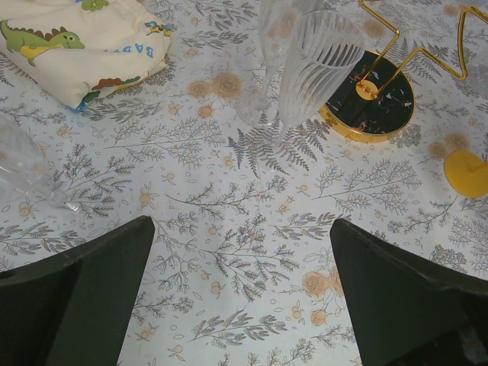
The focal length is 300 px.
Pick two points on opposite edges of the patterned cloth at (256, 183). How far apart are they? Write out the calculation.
Physical span: about 54.5 cm
Edges: (45, 183), (447, 183)
Span in the image = 447 - 45 = 402 px
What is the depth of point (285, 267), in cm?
36.4
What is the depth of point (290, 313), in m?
0.347
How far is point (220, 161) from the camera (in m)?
0.397
